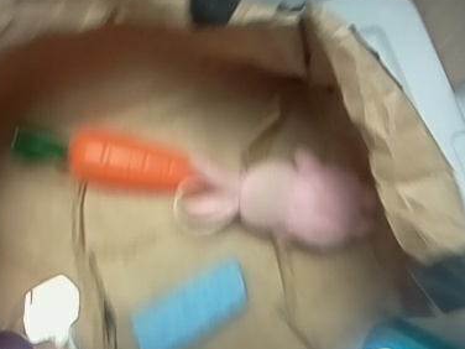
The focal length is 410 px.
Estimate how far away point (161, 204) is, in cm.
23.7
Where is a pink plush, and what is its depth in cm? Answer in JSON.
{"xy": [301, 197], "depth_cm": 20.6}
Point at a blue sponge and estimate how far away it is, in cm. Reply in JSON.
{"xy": [189, 311], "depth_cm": 22.2}
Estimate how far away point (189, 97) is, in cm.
24.1
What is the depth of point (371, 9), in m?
0.255
